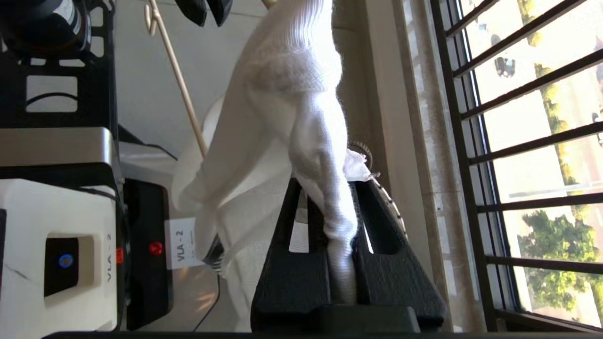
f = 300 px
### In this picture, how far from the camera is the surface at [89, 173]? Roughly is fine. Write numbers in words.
Thirty-seven centimetres

